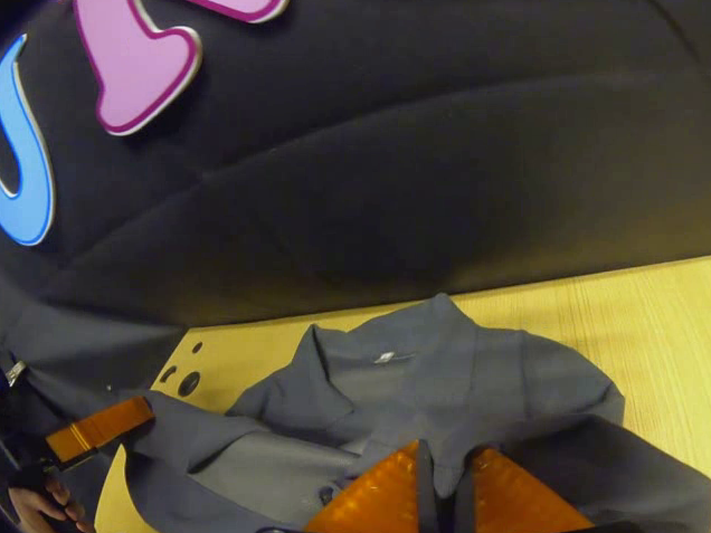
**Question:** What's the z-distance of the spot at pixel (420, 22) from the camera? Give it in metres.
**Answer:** 0.136 m

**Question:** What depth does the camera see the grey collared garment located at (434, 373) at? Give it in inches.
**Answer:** 11.3 in

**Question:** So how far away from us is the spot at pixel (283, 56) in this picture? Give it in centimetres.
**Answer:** 16.3 cm

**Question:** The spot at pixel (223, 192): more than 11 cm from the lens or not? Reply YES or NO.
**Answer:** YES

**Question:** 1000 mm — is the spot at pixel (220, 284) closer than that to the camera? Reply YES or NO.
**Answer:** YES

